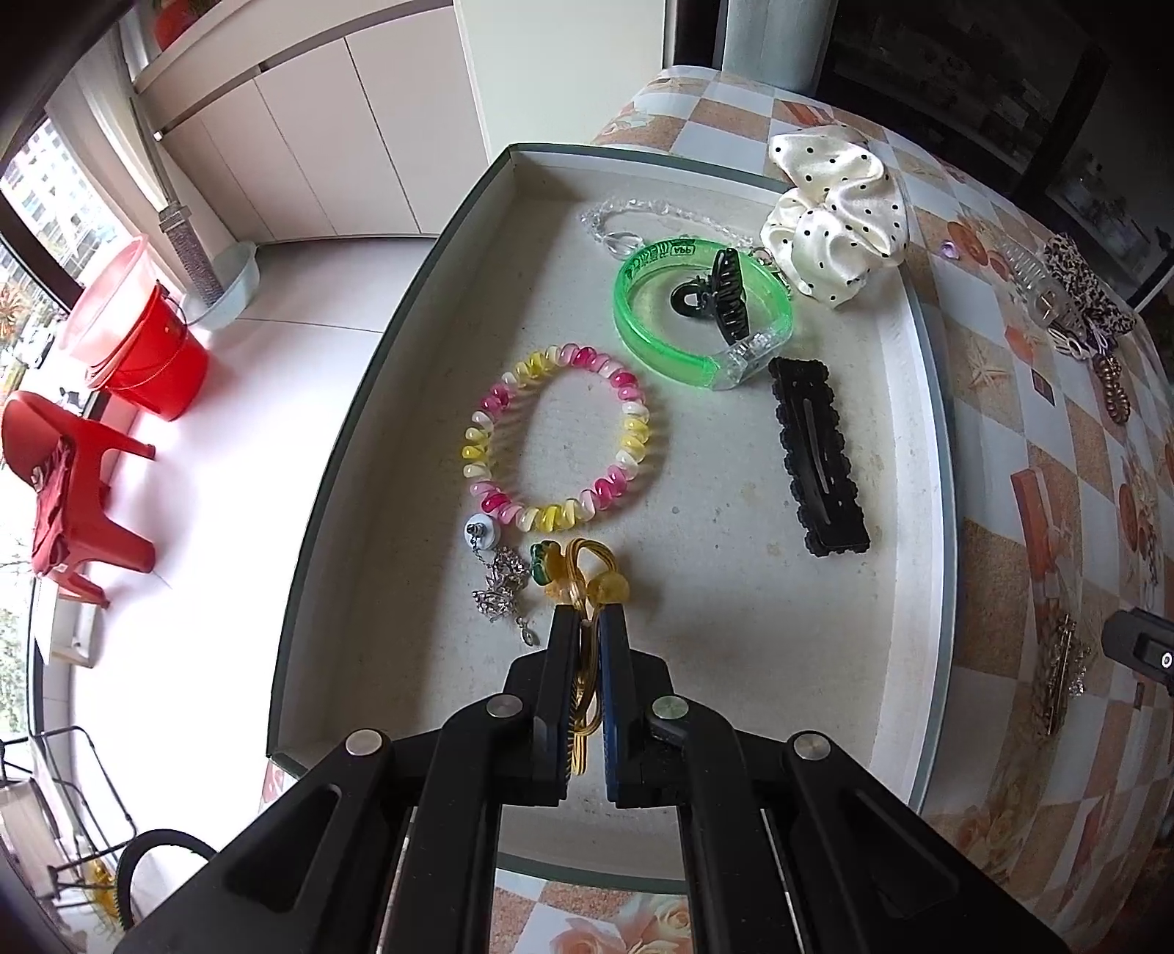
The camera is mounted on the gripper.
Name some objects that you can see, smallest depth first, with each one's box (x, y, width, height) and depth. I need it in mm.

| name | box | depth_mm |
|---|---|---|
| white polka dot scrunchie | [761, 125, 147, 182] | 133 |
| white rectangular tray | [269, 145, 687, 739] | 145 |
| black claw clip | [769, 358, 101, 198] | 148 |
| green plastic bracelet | [613, 238, 180, 152] | 160 |
| colorful beaded bracelet | [462, 343, 188, 189] | 160 |
| black claw clip | [671, 248, 78, 97] | 160 |

